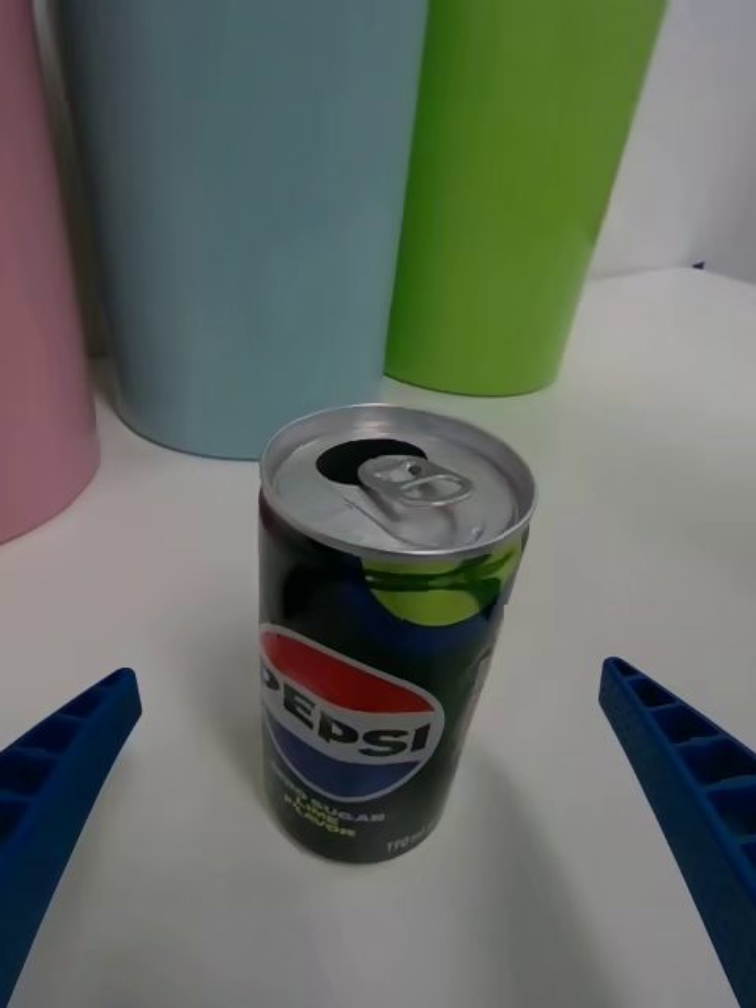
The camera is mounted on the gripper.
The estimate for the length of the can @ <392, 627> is 11.0 cm.
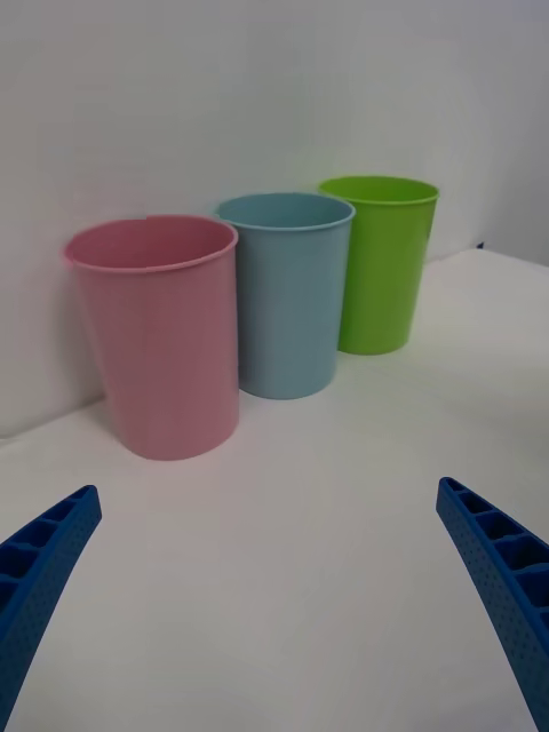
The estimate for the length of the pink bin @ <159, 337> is 26.7 cm.
